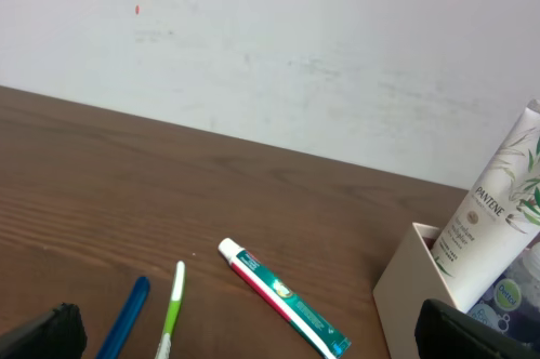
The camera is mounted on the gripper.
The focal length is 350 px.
If the toothpaste tube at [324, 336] should be pushed toward the white cap at [231, 249], do the fingers go on its right or left side in the camera image?
(A) right
(B) left
=> A
If pixels are streamed from the bottom row upward, does the toothpaste tube arrive before the white cap at [231, 249]?
(A) no
(B) yes
=> B
If the robot collected items in top-down order as shown in the photo, which of the white cap at [231, 249] or the toothpaste tube would be collected earlier?
(A) the white cap
(B) the toothpaste tube
=> A
Is it wrong to say that the white cap at [231, 249] sits right of the toothpaste tube from the camera's point of view?
(A) yes
(B) no
=> A
